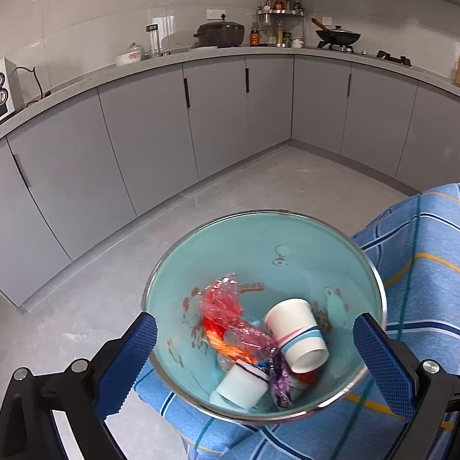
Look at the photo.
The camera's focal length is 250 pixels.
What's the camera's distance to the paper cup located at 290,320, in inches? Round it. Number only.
12

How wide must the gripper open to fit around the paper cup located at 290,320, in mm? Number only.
55

